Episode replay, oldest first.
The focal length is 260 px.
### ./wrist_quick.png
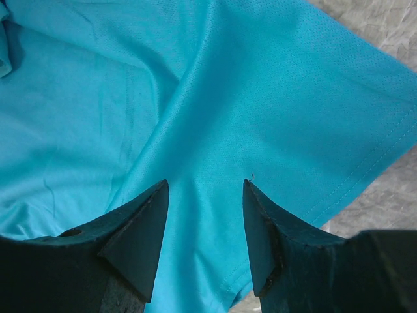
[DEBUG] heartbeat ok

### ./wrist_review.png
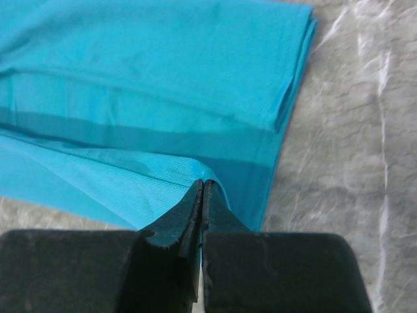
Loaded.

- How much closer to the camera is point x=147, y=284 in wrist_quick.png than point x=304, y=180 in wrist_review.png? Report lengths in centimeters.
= 11.1
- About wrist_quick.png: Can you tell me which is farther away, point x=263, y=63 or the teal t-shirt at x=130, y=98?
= teal t-shirt at x=130, y=98
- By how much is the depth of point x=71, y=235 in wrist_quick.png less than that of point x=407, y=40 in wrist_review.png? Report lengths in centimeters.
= 11.5
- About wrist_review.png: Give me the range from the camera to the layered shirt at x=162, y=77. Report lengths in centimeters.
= 23.6
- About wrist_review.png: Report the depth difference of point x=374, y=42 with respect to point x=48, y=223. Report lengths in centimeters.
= -10.8
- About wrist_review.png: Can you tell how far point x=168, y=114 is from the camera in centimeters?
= 24.1
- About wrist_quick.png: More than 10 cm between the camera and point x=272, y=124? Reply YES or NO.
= YES
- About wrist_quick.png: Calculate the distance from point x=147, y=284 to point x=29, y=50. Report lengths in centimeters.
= 23.8
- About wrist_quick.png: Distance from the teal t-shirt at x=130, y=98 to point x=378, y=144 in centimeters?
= 19.2
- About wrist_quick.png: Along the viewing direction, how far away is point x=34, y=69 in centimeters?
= 23.6
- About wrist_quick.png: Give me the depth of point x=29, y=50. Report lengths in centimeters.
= 22.9
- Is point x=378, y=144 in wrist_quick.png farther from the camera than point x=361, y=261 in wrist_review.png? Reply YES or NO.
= NO
